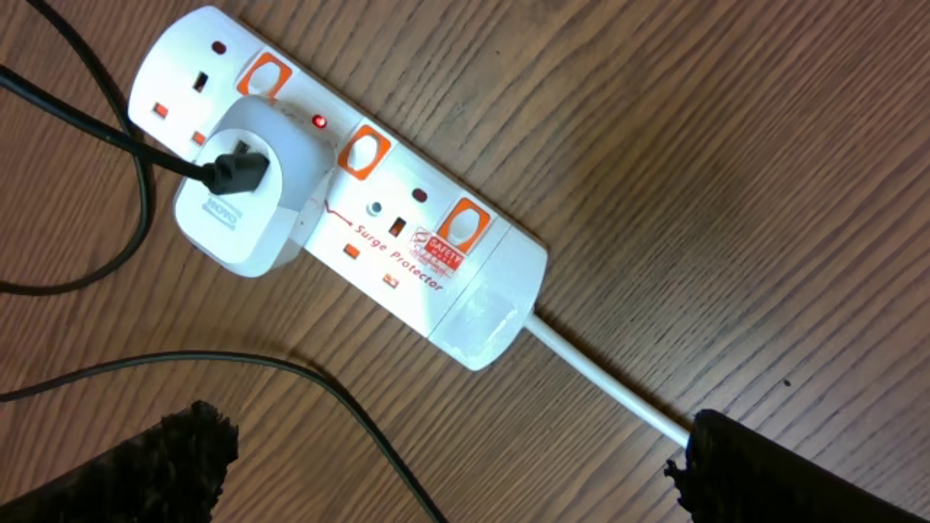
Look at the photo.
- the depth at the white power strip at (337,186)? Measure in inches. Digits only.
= 8.2
